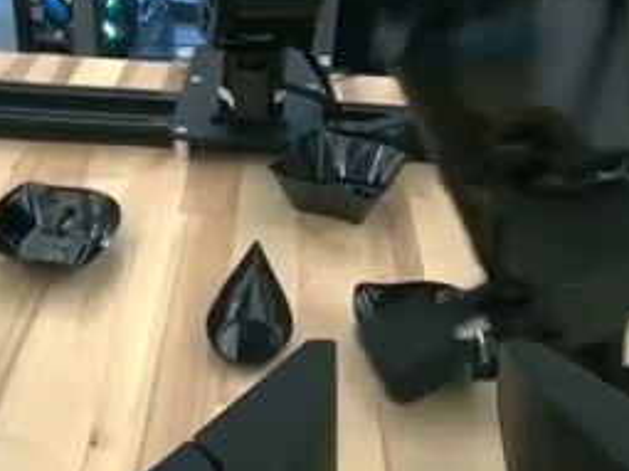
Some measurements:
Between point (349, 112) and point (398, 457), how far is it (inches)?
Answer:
About 14.9 inches apart.
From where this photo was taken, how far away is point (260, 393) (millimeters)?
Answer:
The depth is 87 millimeters.
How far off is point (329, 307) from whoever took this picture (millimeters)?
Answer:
Point (329, 307) sits about 509 millimeters away.
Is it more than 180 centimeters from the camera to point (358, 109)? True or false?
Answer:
false
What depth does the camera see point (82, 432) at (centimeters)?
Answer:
Roughly 40.9 centimeters from the viewpoint.
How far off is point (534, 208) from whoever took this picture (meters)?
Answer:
Looks like 0.303 meters.
